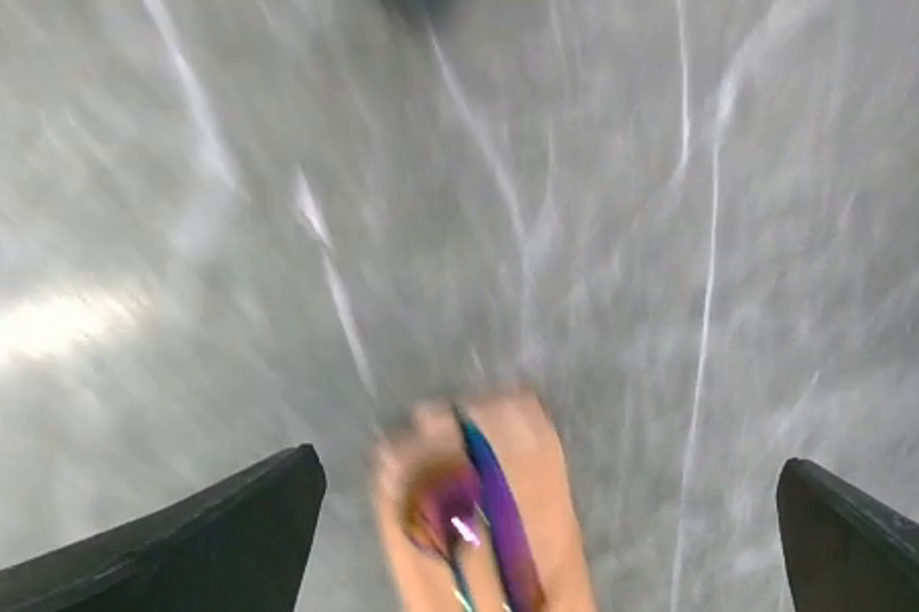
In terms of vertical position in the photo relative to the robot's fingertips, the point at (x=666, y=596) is further down.
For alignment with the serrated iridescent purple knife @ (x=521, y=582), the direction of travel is left.
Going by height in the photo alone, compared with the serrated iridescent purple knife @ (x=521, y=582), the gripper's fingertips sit higher.
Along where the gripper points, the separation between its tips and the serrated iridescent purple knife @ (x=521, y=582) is 8.5 cm.
